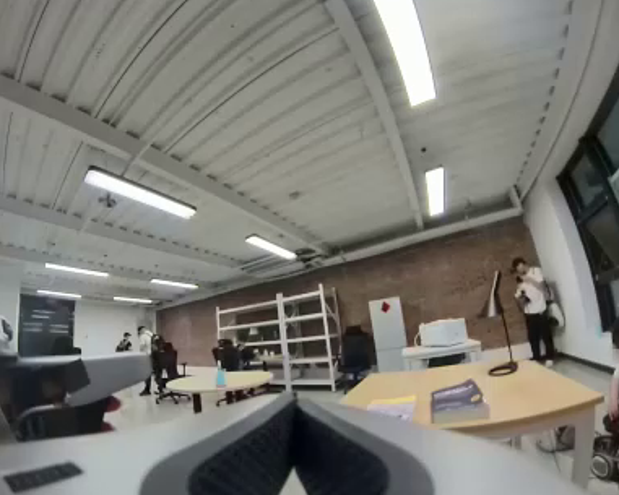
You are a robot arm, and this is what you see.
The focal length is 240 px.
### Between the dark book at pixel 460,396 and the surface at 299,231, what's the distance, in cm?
359.1

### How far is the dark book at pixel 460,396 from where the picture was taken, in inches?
26.9

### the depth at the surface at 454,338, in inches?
87.6

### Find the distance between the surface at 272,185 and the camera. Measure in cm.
290.3

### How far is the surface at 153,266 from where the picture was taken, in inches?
188.9

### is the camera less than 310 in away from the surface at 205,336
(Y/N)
Y

